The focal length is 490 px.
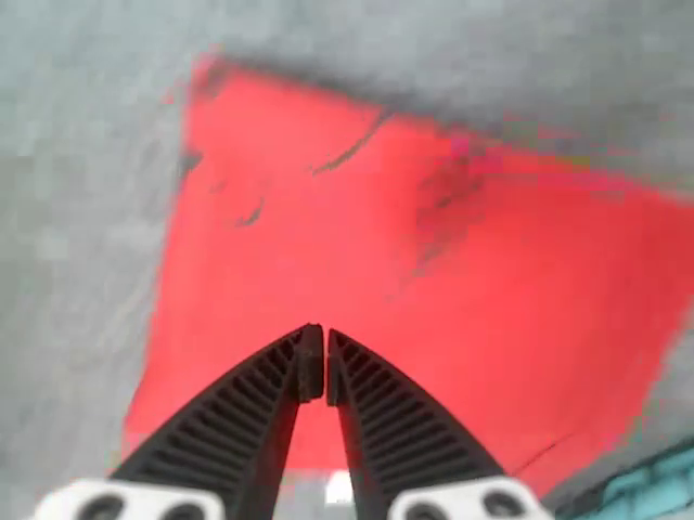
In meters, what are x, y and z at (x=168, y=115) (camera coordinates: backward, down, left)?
(-0.166, -0.049, 0.064)

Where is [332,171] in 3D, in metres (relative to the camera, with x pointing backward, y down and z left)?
(-0.172, -0.031, 0.009)

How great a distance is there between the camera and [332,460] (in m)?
0.218

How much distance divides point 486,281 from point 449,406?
58mm

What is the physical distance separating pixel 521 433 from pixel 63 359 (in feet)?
0.635

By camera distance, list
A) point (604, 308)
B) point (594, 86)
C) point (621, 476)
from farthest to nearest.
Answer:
point (621, 476) → point (604, 308) → point (594, 86)

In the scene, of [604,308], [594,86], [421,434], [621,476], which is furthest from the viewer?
[621,476]

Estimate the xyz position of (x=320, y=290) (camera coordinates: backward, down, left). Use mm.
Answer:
(-188, 12, 14)

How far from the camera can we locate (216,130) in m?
0.168

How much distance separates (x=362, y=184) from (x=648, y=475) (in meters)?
0.176

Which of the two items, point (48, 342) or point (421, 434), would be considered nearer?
point (421, 434)

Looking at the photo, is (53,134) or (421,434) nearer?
(421,434)

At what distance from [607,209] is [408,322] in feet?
0.274

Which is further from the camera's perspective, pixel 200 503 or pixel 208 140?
pixel 208 140

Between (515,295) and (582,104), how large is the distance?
71mm

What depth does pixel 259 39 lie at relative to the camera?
15.8cm

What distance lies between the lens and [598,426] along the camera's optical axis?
210 mm

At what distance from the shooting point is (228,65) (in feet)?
0.528

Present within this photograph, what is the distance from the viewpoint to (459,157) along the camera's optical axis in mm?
170

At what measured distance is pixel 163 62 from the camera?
0.161 meters

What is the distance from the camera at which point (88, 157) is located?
0.171m

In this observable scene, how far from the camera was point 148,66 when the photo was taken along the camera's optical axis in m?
0.161

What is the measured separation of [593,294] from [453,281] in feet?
0.176
